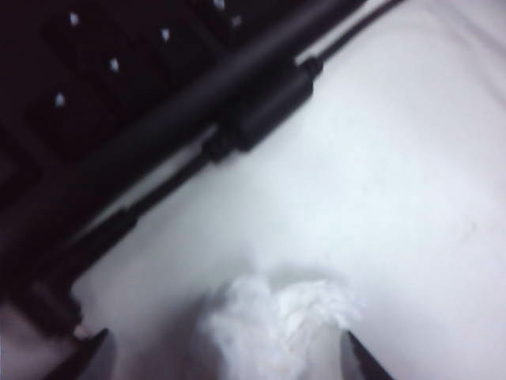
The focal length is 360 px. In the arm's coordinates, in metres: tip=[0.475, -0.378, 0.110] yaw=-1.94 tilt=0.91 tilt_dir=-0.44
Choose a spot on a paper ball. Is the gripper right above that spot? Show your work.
Paper ball: pixel (277, 328)
Going straight down, the gripper lands at: (224, 335)
Offset right in the image: about 0.015 m
Offset up in the image: about 0.003 m
Image right, in the arm's axes = (cos(yaw), sin(yaw)) = (cos(-1.94), sin(-1.94)) = (-0.361, -0.933)
Image up, in the arm's axes = (-sin(yaw), cos(yaw)) = (0.933, -0.361)
Move = offset right * image right + offset up * image up = 0.015 * (-0.361, -0.933) + 0.003 * (0.933, -0.361) = (-0.003, -0.015) m
Goal = tip + move = (0.475, -0.378) + (-0.003, -0.015) = (0.472, -0.393) m
Length of the move = sqrt((-0.003)^2 + (-0.015)^2) = 0.015 m
Lined up (within 0.02 m)? 0.015 < 0.02, so yes
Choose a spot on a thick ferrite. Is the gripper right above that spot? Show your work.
Thick ferrite: pixel (261, 111)
Going straight down, the gripper lands at: (224, 335)
Offset right in the image: about 0.007 m
Offset up in the image: about 0.065 m
Image right, in the arm's axes = (cos(yaw), sin(yaw)) = (cos(-1.94), sin(-1.94)) = (-0.361, -0.933)
Image up, in the arm's axes = (-sin(yaw), cos(yaw)) = (0.933, -0.361)
Move = offset right * image right + offset up * image up = 0.007 * (-0.361, -0.933) + 0.065 * (0.933, -0.361) = (0.058, -0.030) m
Goal = tip + move = (0.475, -0.378) + (0.058, -0.030) = (0.533, -0.408) m
Length of the move = sqrt(0.058^2 + (-0.030)^2) = 0.065 m
Lined up (within 0.02 m)? 0.065 >= 0.02, so no
